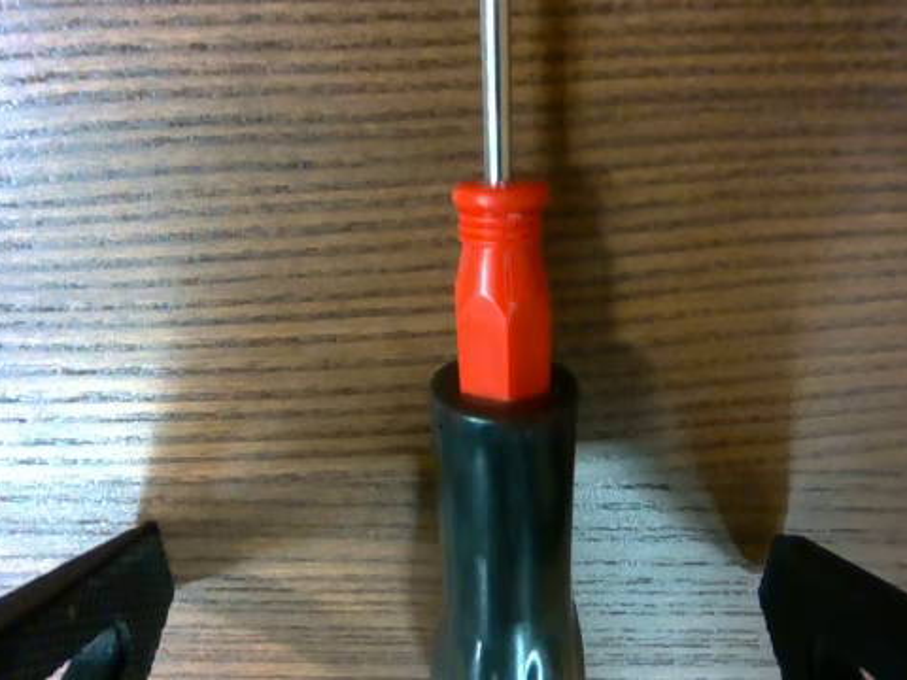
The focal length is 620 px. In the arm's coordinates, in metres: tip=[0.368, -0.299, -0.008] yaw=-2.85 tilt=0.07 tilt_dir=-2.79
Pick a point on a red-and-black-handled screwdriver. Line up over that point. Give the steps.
Red-and-black-handled screwdriver: pixel (503, 393)
Where the gripper would land: (465, 562)
Gap right in the picture ~ 0.003 m
Gap up in the picture ~ 0.037 m
Picture right, in the arm's axes = (cos(yaw), sin(yaw)) = (cos(-2.85), sin(-2.85)) = (-0.958, -0.287)
Picture up, in the arm's axes = (-sin(yaw), cos(yaw)) = (0.287, -0.958)
Move = gap right * picture right + gap up * picture up = 0.003 * (-0.958, -0.287) + 0.037 * (0.287, -0.958) = (0.008, -0.036) m
Goal = tip + move = (0.368, -0.299) + (0.008, -0.036) = (0.376, -0.335) m
Length of the move = sqrt(0.008**2 + (-0.036)**2) = 0.037 m
Lined up to begin with (within 0.02 m)? 0.037 >= 0.02, so no
